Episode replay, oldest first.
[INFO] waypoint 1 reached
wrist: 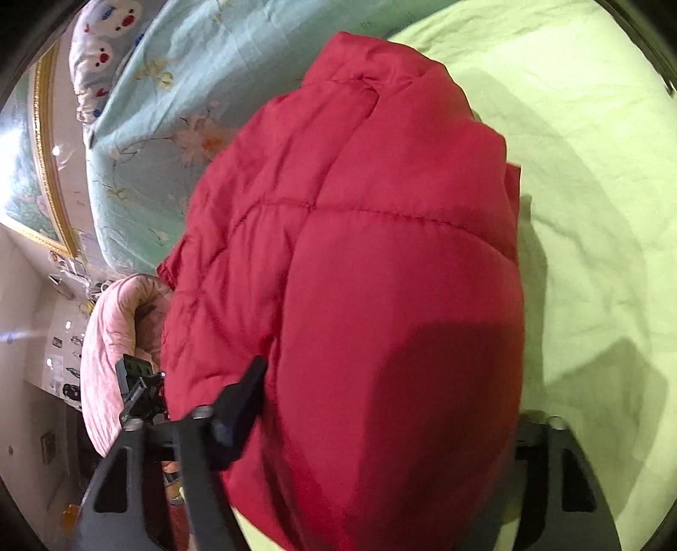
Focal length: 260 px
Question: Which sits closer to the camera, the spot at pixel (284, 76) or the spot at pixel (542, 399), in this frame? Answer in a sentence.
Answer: Of the spot at pixel (284, 76) and the spot at pixel (542, 399), the camera is closer to the spot at pixel (542, 399).

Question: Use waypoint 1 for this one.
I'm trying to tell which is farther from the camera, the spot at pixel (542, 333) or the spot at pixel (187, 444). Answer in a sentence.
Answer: Looking at the spot at pixel (542, 333) and the spot at pixel (187, 444), the one further back is the spot at pixel (542, 333).

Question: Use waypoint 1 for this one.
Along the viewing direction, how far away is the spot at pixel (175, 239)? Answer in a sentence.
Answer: Along the camera's viewing axis, the spot at pixel (175, 239) is 51.4 centimetres out.

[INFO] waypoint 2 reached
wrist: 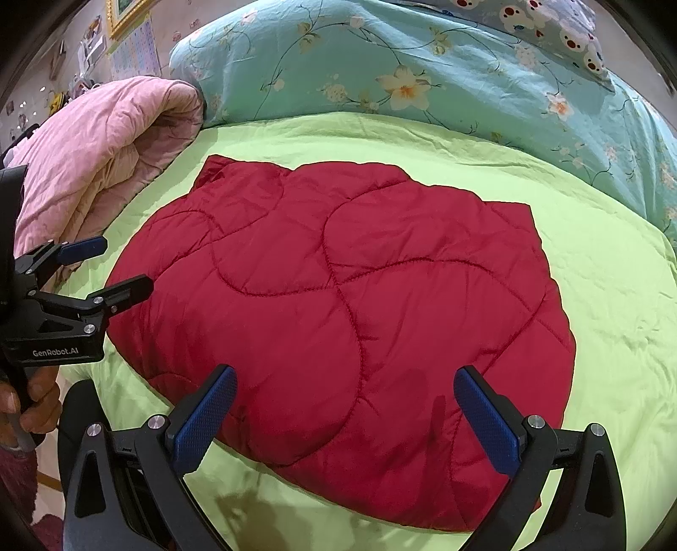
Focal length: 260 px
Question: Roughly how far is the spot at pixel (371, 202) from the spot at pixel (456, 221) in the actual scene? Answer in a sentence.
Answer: Going straight from the spot at pixel (371, 202) to the spot at pixel (456, 221) covers 7.7 centimetres.

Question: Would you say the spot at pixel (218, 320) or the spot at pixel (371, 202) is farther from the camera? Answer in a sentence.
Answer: Of the pair the spot at pixel (218, 320) and the spot at pixel (371, 202), the one farther out is the spot at pixel (371, 202).

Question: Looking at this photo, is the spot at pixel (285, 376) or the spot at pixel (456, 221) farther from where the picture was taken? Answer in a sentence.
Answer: Of the spot at pixel (285, 376) and the spot at pixel (456, 221), the one sitting further away is the spot at pixel (456, 221).

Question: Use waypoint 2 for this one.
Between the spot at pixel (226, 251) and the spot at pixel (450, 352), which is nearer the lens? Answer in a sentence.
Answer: Between the spot at pixel (450, 352) and the spot at pixel (226, 251), the lens is nearest to the spot at pixel (450, 352).

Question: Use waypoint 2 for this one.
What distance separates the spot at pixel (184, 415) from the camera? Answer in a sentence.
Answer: The spot at pixel (184, 415) appears at a camera distance of 6.8 centimetres.

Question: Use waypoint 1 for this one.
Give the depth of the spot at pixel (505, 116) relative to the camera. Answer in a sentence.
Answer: The spot at pixel (505, 116) is at a depth of 12.4 centimetres.

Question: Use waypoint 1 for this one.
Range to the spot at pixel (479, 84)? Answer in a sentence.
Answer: The spot at pixel (479, 84) has a depth from the camera of 13.4 centimetres.

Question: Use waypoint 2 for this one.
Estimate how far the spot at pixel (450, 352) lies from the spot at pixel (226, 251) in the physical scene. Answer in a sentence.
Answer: Between the spot at pixel (226, 251) and the spot at pixel (450, 352), the distance is 18.3 centimetres.

